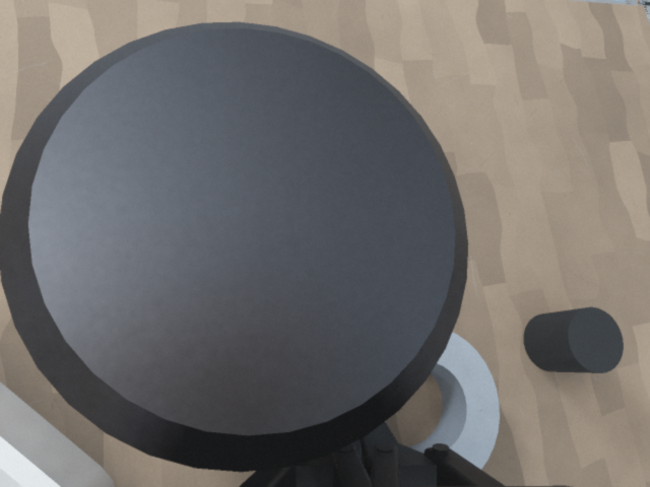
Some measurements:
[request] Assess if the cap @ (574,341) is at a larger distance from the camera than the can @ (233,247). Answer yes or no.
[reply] yes
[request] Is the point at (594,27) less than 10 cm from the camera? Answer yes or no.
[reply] no
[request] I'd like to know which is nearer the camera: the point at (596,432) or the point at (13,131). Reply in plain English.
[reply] Depth-wise, of the point at (596,432) and the point at (13,131), the nearer is the point at (13,131).
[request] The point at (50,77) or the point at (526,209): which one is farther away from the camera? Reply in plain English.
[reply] As for the point at (50,77) and the point at (526,209), the farther away is the point at (526,209).
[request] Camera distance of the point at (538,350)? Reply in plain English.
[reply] Measured from the camera, the point at (538,350) is 19.5 cm away.
